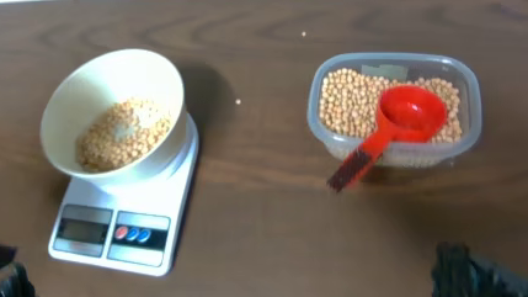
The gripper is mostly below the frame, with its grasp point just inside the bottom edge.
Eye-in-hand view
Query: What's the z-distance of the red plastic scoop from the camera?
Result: About 0.403 meters.
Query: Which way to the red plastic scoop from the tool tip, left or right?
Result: Right.
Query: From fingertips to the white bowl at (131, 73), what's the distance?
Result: About 0.428 meters.
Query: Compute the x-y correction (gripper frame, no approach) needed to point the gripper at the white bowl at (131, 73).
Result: 0.114 meters left and 0.052 meters down.
